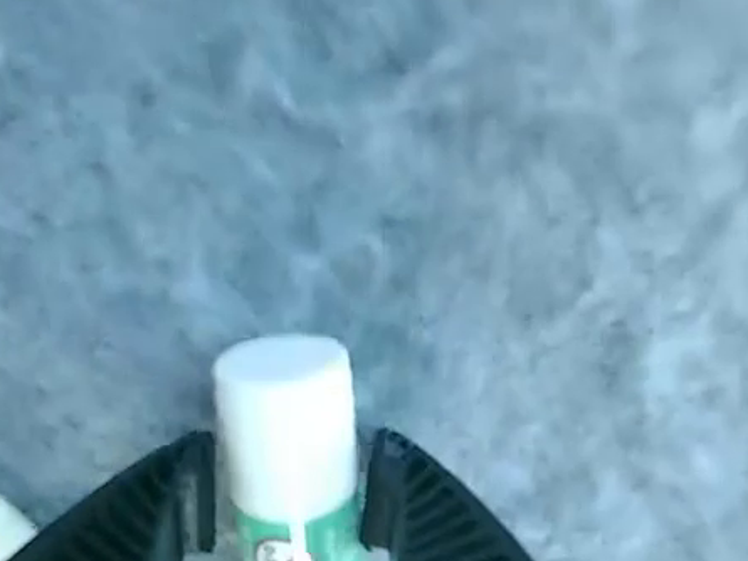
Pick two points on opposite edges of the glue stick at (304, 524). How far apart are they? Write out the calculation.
Physical span ~ 1.7 cm
Endpoints: (239, 530), (356, 521)
Span in pixels = sqrt((356 - 239)**2 + (530 - 521)**2) = 117 px
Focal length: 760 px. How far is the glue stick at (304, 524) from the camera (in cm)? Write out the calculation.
Distance = focal length * physical span / span in pixels = 760 * 1.7 / 117 = 11.0 cm
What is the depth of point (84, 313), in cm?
11.7
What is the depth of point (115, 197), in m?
0.11
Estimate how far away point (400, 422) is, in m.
0.12
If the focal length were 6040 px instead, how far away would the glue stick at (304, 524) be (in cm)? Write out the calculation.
Distance = focal length * physical span / span in pixels = 6040 * 1.7 / 117 = 87.8 cm
